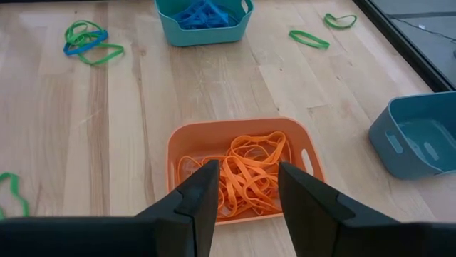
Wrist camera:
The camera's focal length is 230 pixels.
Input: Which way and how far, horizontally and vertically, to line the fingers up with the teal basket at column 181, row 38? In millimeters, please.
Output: 88 to the left and 64 up
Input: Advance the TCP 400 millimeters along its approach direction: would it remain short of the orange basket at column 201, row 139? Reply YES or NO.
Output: NO.
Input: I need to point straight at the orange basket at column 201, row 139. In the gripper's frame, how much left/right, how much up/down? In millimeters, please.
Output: 42 to the left and 47 down
